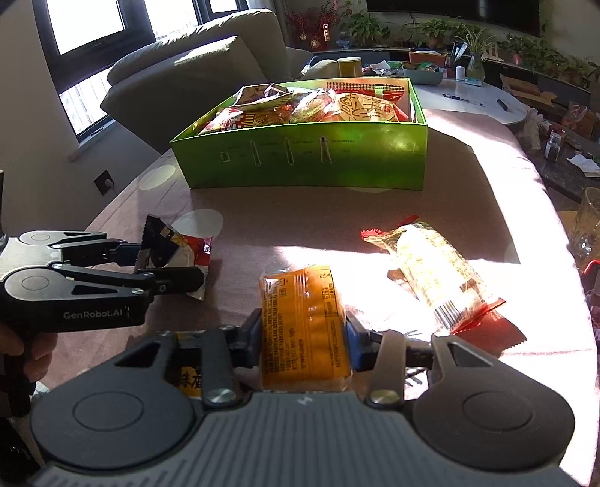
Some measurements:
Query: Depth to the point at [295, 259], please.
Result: 21.4 centimeters
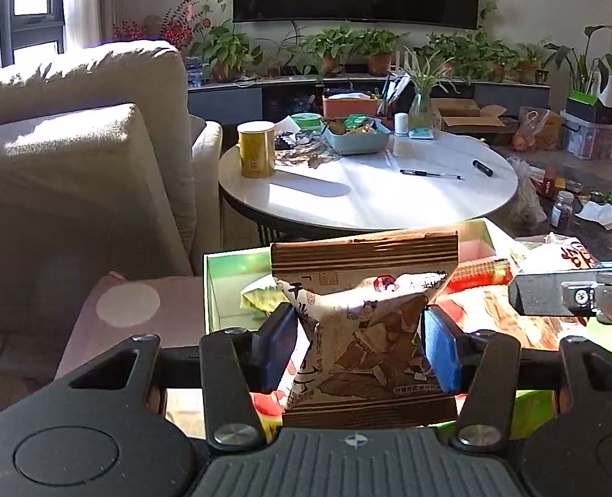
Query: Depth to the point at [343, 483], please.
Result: 5.1 centimeters
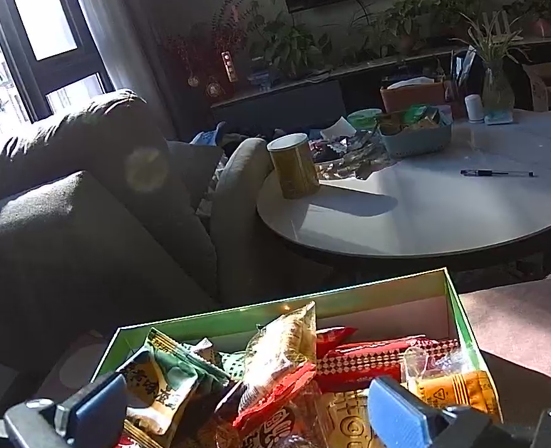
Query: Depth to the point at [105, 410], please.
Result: 10.1 centimeters
